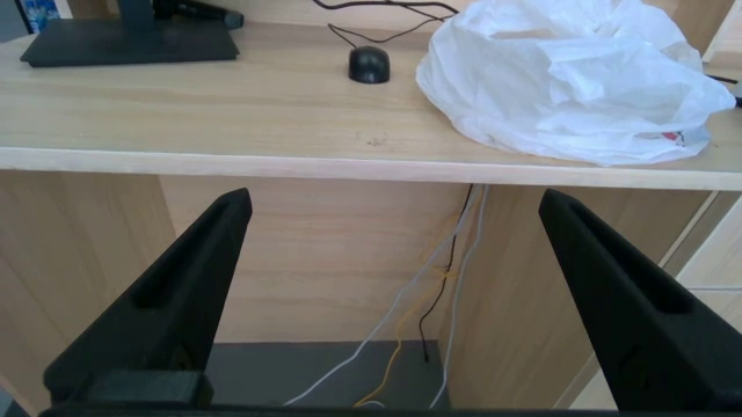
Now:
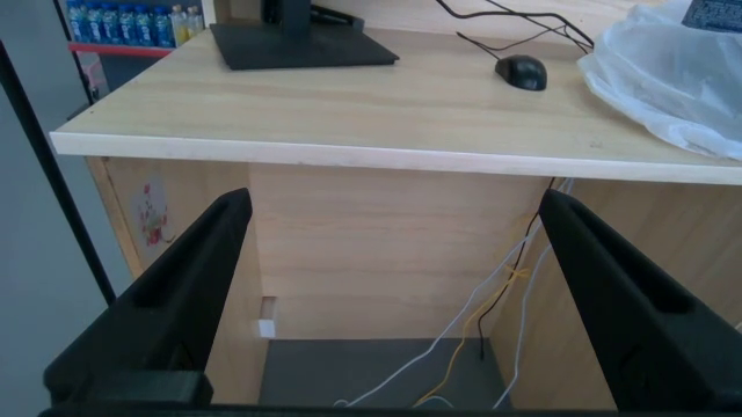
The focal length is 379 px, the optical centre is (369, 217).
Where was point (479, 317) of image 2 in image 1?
[419, 319]
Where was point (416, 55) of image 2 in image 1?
[275, 49]
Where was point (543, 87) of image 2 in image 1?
[385, 79]
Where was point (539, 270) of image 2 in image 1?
[465, 270]
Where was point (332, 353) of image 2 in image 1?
[268, 354]
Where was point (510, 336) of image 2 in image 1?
[448, 340]
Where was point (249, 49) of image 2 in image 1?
[72, 45]
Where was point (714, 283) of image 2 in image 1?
hidden
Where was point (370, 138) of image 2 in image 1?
[100, 140]
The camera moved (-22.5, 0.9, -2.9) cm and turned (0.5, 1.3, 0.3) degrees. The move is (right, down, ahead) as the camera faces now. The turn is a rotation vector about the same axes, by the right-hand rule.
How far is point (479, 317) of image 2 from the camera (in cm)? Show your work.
In image 1: (419, 319)
Lens distortion: small
Corrected for the turn = (419, 319) rotated by (-0.5, -1.3, -0.3) degrees = (411, 322)
Disparity in x = 411 - 479 = -68 px
Pixels from centre = 411 - 369 = 42 px
Depth = (focal length * move right - pixels from centre * move ahead) / disparity = (379 * (-22.5) - 42 * (-2.9)) / (-68) = (-8527.5 - (-121.8)) / (-68) = -8405.7 / (-68) = 123.6 cm
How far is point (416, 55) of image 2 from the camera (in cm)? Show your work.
In image 1: (275, 49)
Lens distortion: small
Corrected for the turn = (275, 49) rotated by (-0.5, -1.3, -0.3) degrees = (265, 52)
Disparity in x = 265 - 416 = -151 px
Pixels from centre = 265 - 369 = -104 px
Depth = (focal length * move right - pixels from centre * move ahead) / disparity = (379 * (-22.5) - (-104) * (-2.9)) / (-151) = (-8527.5 - 301.6) / (-151) = -8829.1 / (-151) = 58.5 cm
